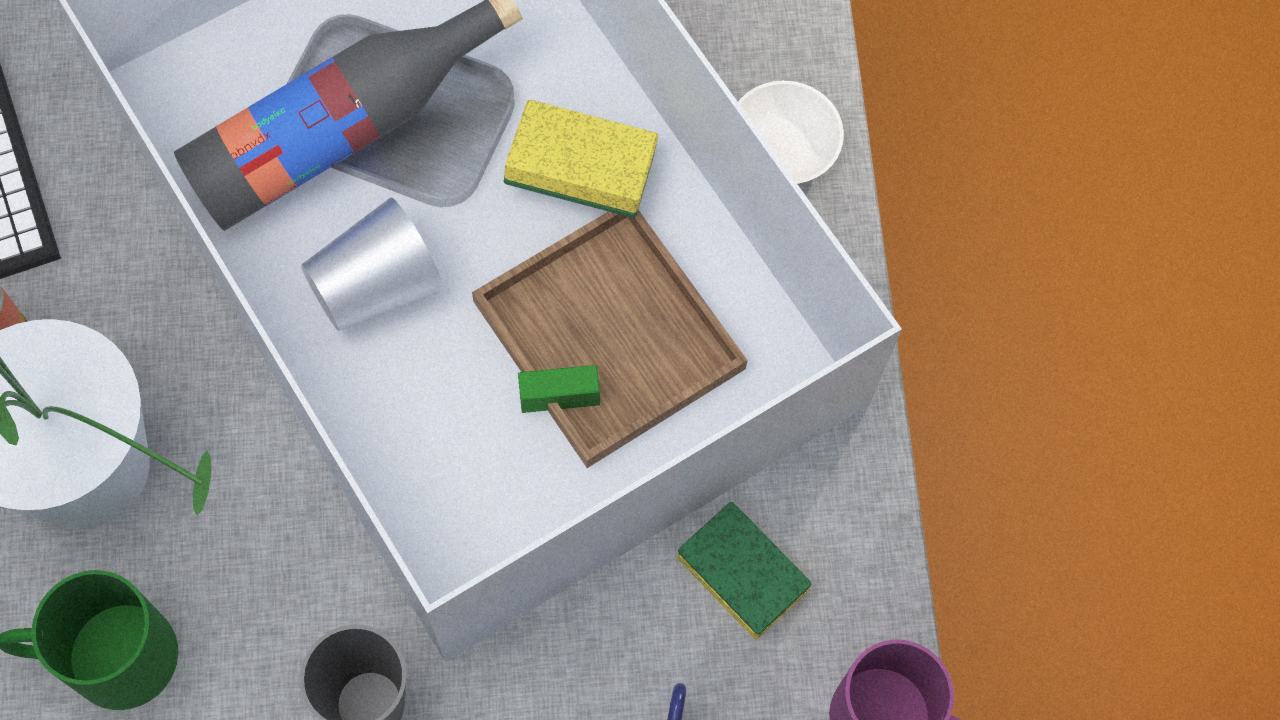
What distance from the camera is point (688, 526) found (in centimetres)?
150.4

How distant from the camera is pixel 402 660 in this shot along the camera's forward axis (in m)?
1.35

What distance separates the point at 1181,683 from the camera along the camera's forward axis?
220.2cm

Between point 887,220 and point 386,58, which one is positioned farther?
point 887,220

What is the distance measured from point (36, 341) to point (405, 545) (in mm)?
320

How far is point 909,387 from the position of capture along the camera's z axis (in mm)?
2322

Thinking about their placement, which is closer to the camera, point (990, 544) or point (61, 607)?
point (61, 607)

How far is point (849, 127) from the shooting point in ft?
5.35

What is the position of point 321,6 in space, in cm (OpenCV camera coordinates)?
(-27.9, -31.0, 165.7)

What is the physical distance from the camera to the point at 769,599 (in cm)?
146.0

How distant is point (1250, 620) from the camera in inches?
87.81

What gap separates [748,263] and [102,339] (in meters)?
0.53

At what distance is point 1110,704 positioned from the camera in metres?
2.19

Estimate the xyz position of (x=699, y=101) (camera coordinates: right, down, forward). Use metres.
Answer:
(0.048, -0.207, 1.514)

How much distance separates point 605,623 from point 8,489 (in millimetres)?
457

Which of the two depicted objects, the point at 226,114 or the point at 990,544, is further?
the point at 990,544

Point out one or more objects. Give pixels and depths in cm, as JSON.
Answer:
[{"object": "bowl", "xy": [796, 126], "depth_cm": 162.6}, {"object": "sponge", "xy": [743, 570], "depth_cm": 146.8}]

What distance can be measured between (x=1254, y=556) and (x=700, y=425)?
3.332ft
